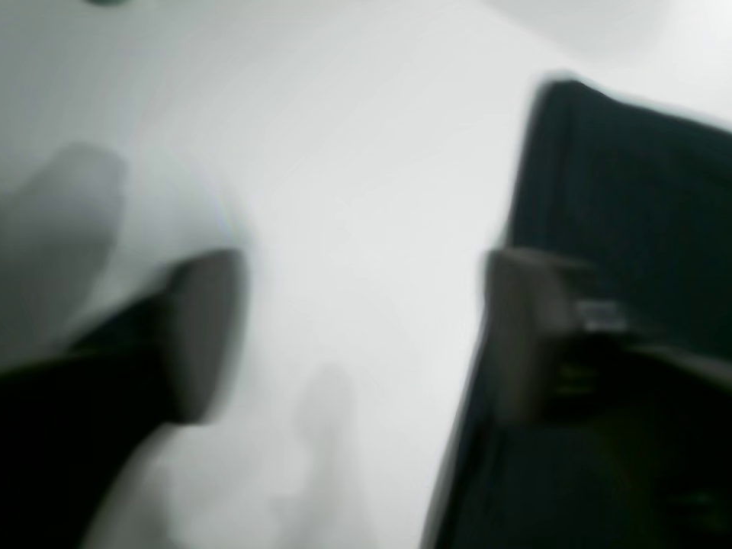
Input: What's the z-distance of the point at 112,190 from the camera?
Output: About 10.7 in from the camera.
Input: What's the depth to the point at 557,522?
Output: About 8.0 in from the camera.
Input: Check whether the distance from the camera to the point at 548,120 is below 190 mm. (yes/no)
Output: no
